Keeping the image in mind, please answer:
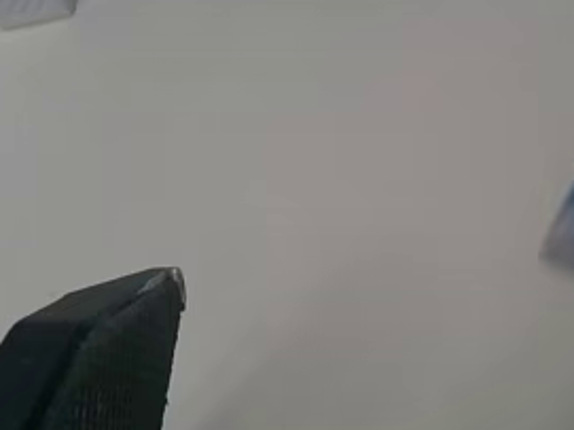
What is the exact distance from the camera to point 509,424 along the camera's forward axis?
12.4cm

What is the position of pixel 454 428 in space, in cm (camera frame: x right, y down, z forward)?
(2.5, 3.3, 12.6)

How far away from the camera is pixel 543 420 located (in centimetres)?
12.4

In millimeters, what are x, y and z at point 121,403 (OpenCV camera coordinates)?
(-16, 18, 83)

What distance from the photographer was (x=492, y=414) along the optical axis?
126 millimetres

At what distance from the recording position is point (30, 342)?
3.02 inches

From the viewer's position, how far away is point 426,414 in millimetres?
128

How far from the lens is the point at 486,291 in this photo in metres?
0.142

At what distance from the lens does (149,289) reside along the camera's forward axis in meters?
0.094

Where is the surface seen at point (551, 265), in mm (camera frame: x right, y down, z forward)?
(46, 9, 142)

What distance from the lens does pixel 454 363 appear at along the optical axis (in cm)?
13.4

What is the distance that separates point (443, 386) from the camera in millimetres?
131
